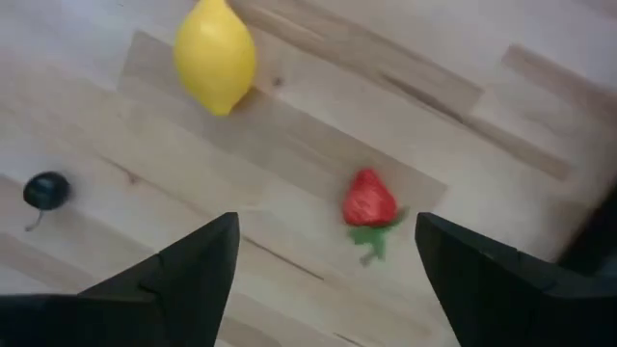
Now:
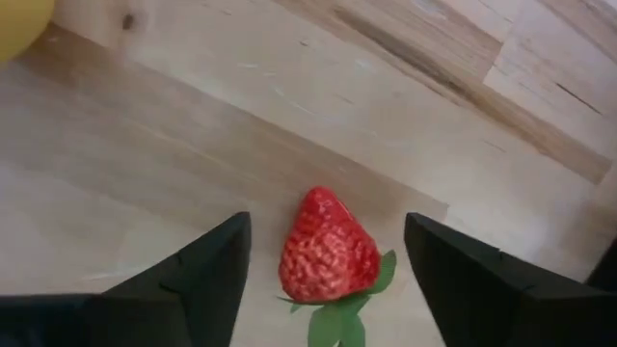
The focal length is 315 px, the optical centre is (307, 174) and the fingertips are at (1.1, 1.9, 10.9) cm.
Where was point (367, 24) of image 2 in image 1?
[400, 82]
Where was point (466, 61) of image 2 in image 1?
[459, 100]
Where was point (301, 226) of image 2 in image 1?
[359, 189]
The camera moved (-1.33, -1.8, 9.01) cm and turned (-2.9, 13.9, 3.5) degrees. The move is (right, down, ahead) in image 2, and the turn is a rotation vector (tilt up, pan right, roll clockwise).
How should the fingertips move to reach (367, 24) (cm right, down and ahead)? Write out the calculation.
Match in image 1: (400, 82)
Lens distortion: small
Without the rotation = (400, 82) rotated by (2.9, -13.9, -3.5) degrees = (316, 65)
Disparity in x = 316 - 367 = -51 px
Pixels from centre = 316 - 307 = 9 px
Depth = (focal length * move right - pixels from centre * move ahead) / disparity = (315 * (-1.33) - 9 * 9.01) / (-51) = (-418.95 - 81.09) / (-51) = -500.04 / (-51) = 9.8 cm
Right of the camera = (x - centre x) * depth / focal length = (367 - 307) * 9.8 / 315 = 1.9 cm
Down from the camera = (y - centre y) * depth / focal length = (24 - 174) * 9.8 / 315 = -4.7 cm
From the fingertips = (right, down, depth) - fingertips = (1.9, -4.7, 9.8) - (1.1, 1.9, 10.9) = (0.8, -6.6, -1.1) cm
If I closed now, would that point be between the fingertips? no
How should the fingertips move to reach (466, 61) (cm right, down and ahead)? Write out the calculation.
Match in image 1: (459, 100)
Lens distortion: small
Without the rotation = (459, 100) rotated by (2.9, -13.9, -3.5) degrees = (370, 83)
Disparity in x = 370 - 466 = -96 px
Pixels from centre = 370 - 307 = 63 px
Depth = (focal length * move right - pixels from centre * move ahead) / disparity = (315 * (-1.33) - 63 * 9.01) / (-96) = (-418.95 - 567.63) / (-96) = -986.58 / (-96) = 10.3 cm
Right of the camera = (x - centre x) * depth / focal length = (466 - 307) * 10.3 / 315 = 5.2 cm
Down from the camera = (y - centre y) * depth / focal length = (61 - 174) * 10.3 / 315 = -3.7 cm
From the fingertips = (right, down, depth) - fingertips = (5.2, -3.7, 10.3) - (1.1, 1.9, 10.9) = (4.1, -5.6, -0.6) cm
If I closed now, would that point be between the fingertips? no
